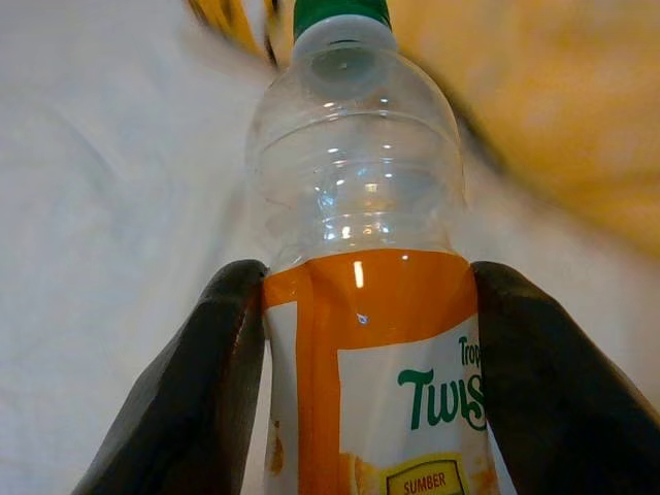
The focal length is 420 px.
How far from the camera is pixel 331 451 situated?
0.070 m

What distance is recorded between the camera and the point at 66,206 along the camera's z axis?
0.233 m

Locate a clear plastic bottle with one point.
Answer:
(359,196)

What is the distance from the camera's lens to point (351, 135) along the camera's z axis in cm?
9.2

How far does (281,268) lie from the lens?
0.281ft

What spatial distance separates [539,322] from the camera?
7.0cm

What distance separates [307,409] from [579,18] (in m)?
0.155

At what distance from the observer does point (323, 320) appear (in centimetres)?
7.5

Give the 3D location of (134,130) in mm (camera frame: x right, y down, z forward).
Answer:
(-121, -69, 262)

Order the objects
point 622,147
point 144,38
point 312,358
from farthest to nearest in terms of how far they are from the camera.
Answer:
point 144,38, point 622,147, point 312,358

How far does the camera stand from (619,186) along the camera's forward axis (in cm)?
14.2

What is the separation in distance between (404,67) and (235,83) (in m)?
0.191

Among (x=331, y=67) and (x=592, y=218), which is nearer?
(x=331, y=67)

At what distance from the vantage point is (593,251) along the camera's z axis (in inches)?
5.89

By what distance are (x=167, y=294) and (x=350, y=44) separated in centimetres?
13.6

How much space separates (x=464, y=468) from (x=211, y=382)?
0.045 m

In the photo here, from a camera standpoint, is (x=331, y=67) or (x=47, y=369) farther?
(x=47, y=369)

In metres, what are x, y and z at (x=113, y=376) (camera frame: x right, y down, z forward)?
(-0.086, 0.054, 0.168)
